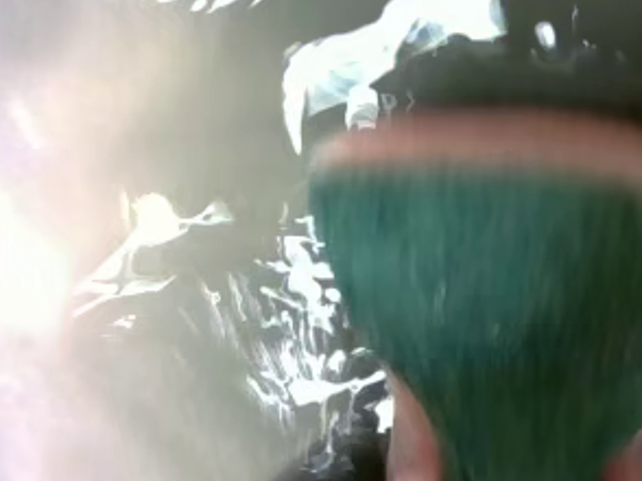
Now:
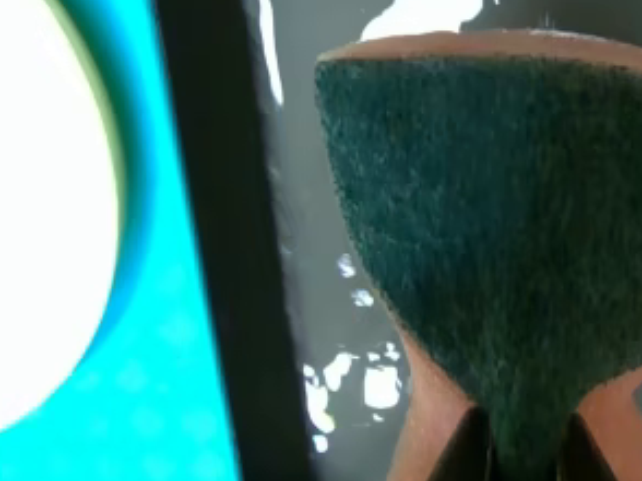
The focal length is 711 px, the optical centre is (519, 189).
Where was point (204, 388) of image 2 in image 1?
out of view
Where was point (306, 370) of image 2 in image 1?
out of view
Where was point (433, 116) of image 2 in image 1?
moved
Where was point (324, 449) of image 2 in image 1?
out of view
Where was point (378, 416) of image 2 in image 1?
out of view
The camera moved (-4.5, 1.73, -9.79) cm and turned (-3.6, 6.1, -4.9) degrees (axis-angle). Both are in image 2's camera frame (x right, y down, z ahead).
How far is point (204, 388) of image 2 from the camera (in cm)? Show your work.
Match in image 1: out of view, so can't triangulate
Depth by eye: about 22.7 cm
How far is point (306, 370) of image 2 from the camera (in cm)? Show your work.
Match in image 1: out of view, so can't triangulate
Depth by eye: about 21.9 cm
